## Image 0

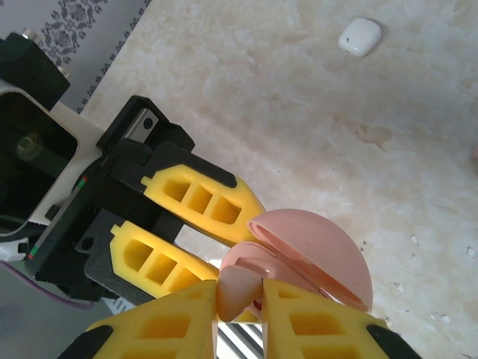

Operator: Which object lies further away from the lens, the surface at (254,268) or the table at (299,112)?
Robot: table at (299,112)
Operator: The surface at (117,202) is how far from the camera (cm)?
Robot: 14.5
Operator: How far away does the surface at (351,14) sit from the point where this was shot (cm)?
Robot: 40.4
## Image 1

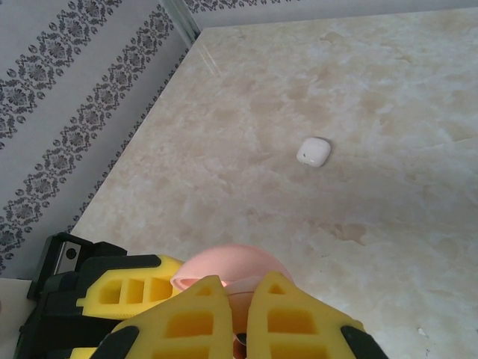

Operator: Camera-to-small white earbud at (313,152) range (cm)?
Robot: 44.0
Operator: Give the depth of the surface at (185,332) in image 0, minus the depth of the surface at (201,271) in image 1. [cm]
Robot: -3.1
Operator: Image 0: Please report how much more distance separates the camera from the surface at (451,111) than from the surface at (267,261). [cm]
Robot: 22.7
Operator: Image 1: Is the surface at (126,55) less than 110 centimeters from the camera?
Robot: yes
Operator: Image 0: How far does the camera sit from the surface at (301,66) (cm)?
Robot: 41.9
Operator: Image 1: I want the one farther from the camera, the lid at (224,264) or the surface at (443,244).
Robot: surface at (443,244)
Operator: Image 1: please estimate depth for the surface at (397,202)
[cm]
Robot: 37.7
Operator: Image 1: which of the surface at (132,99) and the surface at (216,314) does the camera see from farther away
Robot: surface at (132,99)
